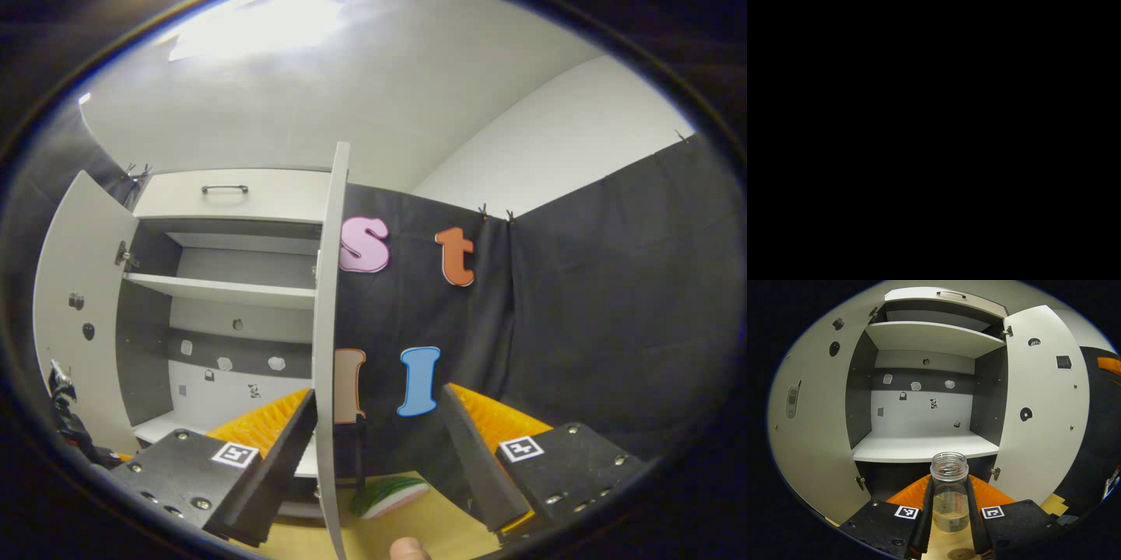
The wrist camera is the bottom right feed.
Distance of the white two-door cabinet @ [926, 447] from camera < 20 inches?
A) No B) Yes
B
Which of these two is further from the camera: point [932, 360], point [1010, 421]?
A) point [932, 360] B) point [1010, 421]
A
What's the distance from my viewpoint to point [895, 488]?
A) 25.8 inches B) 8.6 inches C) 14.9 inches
C
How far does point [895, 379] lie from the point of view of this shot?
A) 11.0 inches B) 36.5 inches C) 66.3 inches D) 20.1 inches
D
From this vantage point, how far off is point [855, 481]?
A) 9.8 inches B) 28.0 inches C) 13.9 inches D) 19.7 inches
A
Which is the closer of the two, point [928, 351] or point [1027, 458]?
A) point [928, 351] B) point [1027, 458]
B
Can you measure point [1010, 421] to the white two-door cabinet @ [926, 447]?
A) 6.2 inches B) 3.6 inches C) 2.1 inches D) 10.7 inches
D
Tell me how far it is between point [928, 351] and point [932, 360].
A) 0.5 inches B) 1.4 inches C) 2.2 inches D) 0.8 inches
C
